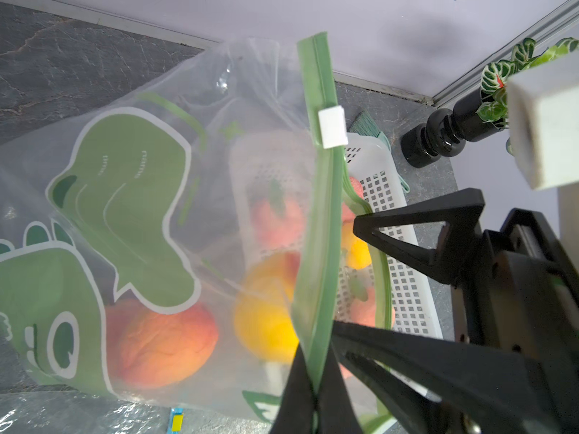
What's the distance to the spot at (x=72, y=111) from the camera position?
Roughly 12.4 inches.
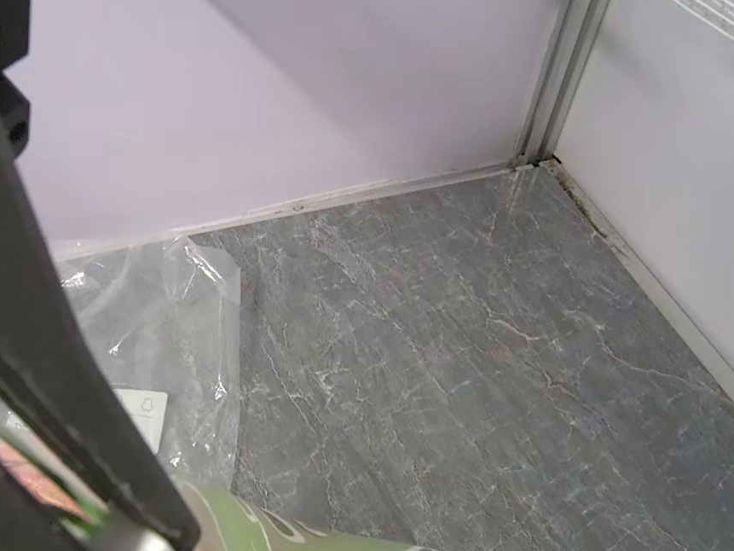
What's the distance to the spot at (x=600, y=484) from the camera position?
Roughly 18.6 inches.
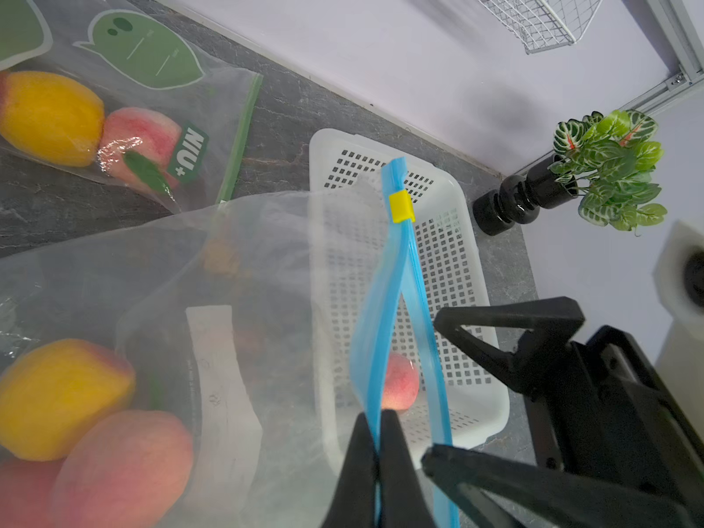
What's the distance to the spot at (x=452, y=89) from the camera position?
Roughly 23.0 inches.
